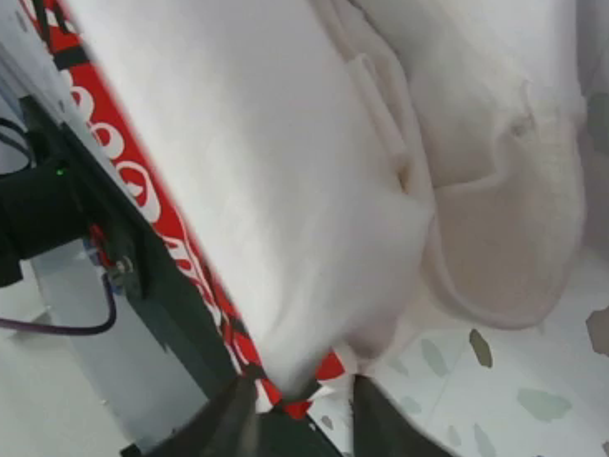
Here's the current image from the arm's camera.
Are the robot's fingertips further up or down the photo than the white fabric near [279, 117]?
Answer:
down
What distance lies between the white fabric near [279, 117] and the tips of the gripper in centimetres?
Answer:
around 6.0 centimetres
